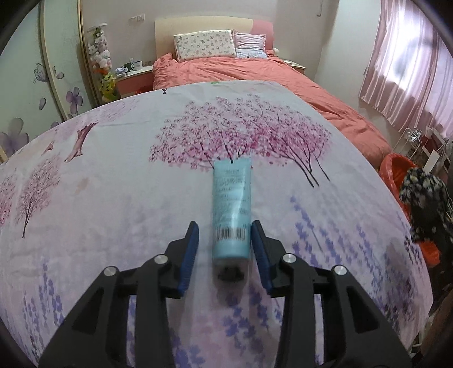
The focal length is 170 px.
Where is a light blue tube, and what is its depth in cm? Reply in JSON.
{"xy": [232, 177], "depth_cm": 14.8}
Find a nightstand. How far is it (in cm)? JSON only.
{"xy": [297, 65], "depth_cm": 183.4}
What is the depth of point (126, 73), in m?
1.31
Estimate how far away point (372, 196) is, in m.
0.16
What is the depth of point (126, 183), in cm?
15.5
